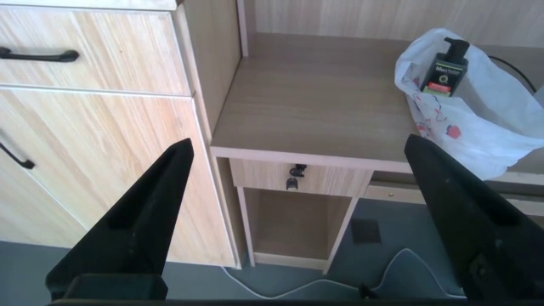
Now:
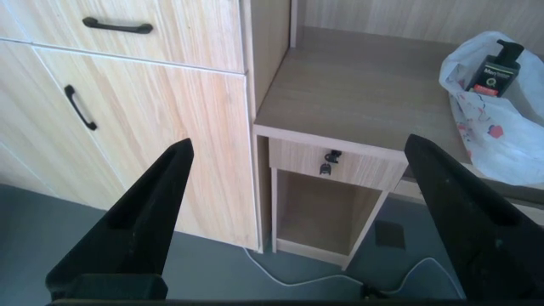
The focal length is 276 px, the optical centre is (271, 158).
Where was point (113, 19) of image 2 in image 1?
[30, 48]
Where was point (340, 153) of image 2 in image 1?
[305, 166]
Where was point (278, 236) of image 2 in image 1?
[255, 251]
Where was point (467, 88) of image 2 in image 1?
[421, 87]
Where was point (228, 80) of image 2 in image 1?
[174, 103]
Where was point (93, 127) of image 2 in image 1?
[30, 165]
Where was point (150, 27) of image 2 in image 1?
[76, 54]
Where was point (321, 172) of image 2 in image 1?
[288, 186]
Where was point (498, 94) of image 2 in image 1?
[451, 91]
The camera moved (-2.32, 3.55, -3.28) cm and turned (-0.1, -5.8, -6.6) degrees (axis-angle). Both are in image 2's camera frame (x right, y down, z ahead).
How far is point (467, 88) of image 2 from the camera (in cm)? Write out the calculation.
Same point in image 1: (421, 87)
Lens distortion: small
With the camera's turn undone = (421, 87) rotated by (0.1, 5.8, 6.6) degrees = (467, 102)
Disparity in y = 102 - 88 = 14 px
Pixels from centre = 102 - 158 = -56 px
Depth = (focal length * move down - pixels from centre * move ahead) / disparity = (276 * 3.55 - (-56) * (-3.28)) / 14 = (979.8 - 183.68) / 14 = 796.12 / 14 = 56.9 cm
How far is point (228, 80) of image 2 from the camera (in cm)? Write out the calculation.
Same point in image 1: (174, 103)
Lens distortion: small
With the camera's turn undone = (174, 103) rotated by (0.1, 5.8, 6.6) degrees = (211, 95)
Disparity in x = 211 - 228 = -17 px
Pixels from centre = 211 - 271 = -60 px
Depth = (focal length * move right - pixels from centre * move ahead) / disparity = (276 * (-2.32) - (-60) * (-3.28)) / (-17) = (-640.32 - 196.8) / (-17) = -837.12 / (-17) = 49.2 cm
